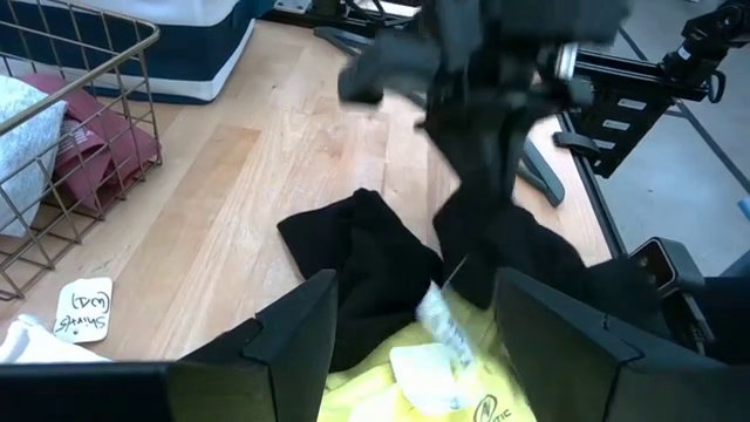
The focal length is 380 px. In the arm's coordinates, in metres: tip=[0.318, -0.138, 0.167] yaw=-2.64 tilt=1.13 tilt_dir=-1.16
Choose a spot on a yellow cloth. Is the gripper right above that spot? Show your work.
Yellow cloth: pixel (363, 397)
Spot straight below the gripper: (360, 399)
Error right in the picture ≈ 0.002 m
Error up in the picture ≈ 0.001 m
Picture right, in the arm's axes = (cos(yaw), sin(yaw)) = (cos(-2.64), sin(-2.64)) = (-0.877, -0.481)
Picture up, in the arm's axes = (-sin(yaw), cos(yaw)) = (0.481, -0.877)
Move = error right × picture right + error up × picture up = 0.002 × (-0.877, -0.481) + 0.001 × (0.481, -0.877) = (-0.001, -0.002) m
New position = tip + move = (0.318, -0.138) + (-0.001, -0.002) = (0.317, -0.140) m
Distance to move = √((-0.001)² + (-0.002)²) = 0.002 m
Lined up (within 0.02 m)? 0.002 < 0.02, so yes
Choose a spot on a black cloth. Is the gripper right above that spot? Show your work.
Black cloth: pixel (349, 236)
Spot straight below the gripper: (360, 399)
Error right in the picture ≈ -0.010 m
Error up in the picture ≈ 0.115 m
Picture right, in the arm's axes = (cos(yaw), sin(yaw)) = (cos(-2.64), sin(-2.64)) = (-0.877, -0.481)
Picture up, in the arm's axes = (-sin(yaw), cos(yaw)) = (0.481, -0.877)
Move = error right × picture right + error up × picture up = -0.010 × (-0.877, -0.481) + 0.115 × (0.481, -0.877) = (0.064, -0.096) m
New position = tip + move = (0.318, -0.138) + (0.064, -0.096) = (0.382, -0.234) m
Distance to move = √(0.064² + (-0.096)²) = 0.115 m
Lined up (within 0.02 m)? 0.115 ≥ 0.02, so no
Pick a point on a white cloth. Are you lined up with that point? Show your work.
White cloth: pixel (29, 138)
Spot straight below the gripper: (360, 399)
Error right in the picture ≈ -0.228 m
Error up in the picture ≈ 0.147 m
Picture right, in the arm's axes = (cos(yaw), sin(yaw)) = (cos(-2.64), sin(-2.64)) = (-0.877, -0.481)
Picture up, in the arm's axes = (-sin(yaw), cos(yaw)) = (0.481, -0.877)
Move = error right × picture right + error up × picture up = -0.228 × (-0.877, -0.481) + 0.147 × (0.481, -0.877) = (0.271, -0.019) m
New position = tip + move = (0.318, -0.138) + (0.271, -0.019) = (0.589, -0.157) m
Distance to move = √(0.271² + (-0.019)²) = 0.272 m
Lined up (within 0.02 m)? 0.272 ≥ 0.02, so no
